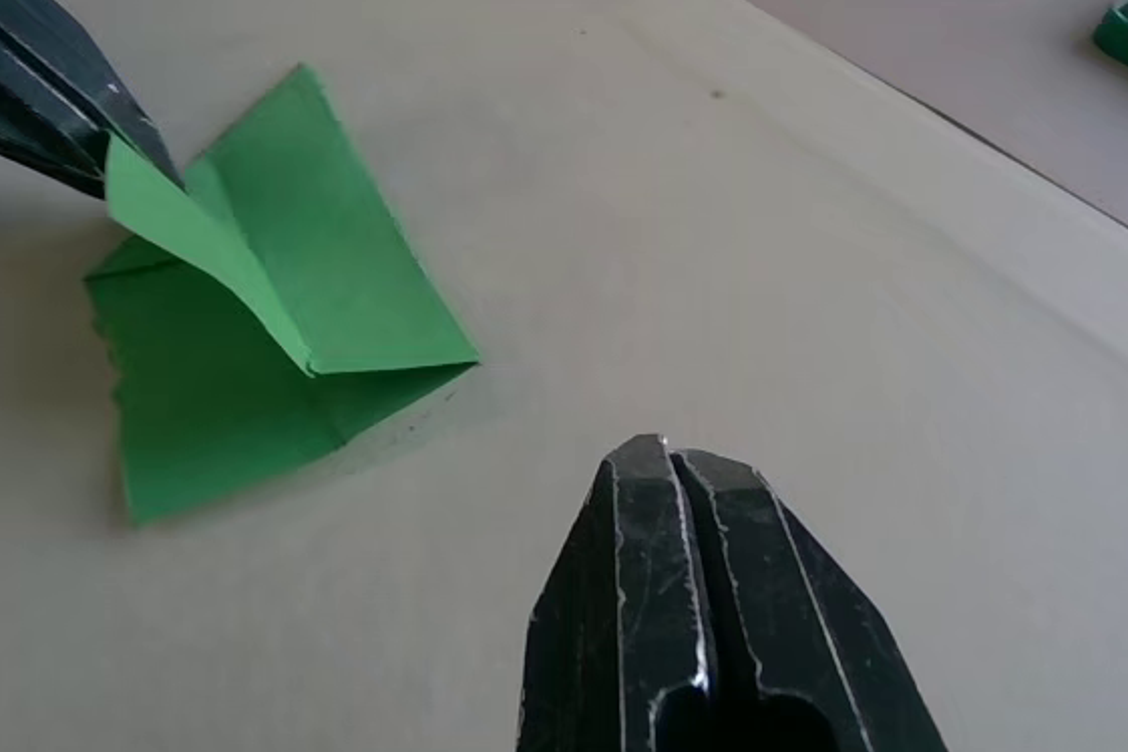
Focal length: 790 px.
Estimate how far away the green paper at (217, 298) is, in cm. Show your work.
Physical size ≈ 6.7 cm
Endpoints: (110, 340), (396, 229)
Apparent size = sqrt((396 - 110)^2 + (340 - 229)^2) = 307 px
Depth = focal length * physical size / apparent size = 790 * 6.7 / 307 = 17.2 cm
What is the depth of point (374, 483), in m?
0.16
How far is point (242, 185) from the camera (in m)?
0.20
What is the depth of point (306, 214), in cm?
19.5
